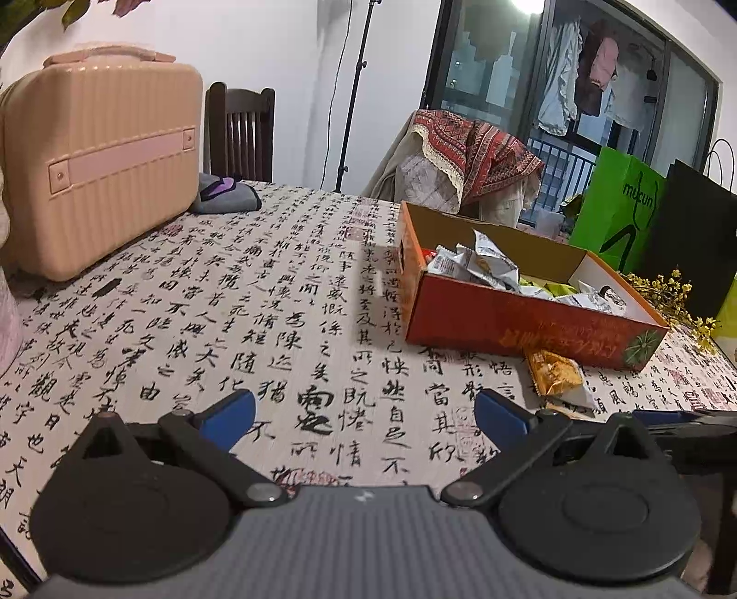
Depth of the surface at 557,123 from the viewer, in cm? About 206.8 cm.
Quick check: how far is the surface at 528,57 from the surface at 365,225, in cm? About 195.8 cm.
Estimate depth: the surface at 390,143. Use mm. About 1745 mm.
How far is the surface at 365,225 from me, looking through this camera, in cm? About 56.0 cm.
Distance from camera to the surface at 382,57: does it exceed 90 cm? Yes.
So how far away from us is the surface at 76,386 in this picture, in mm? About 184 mm.
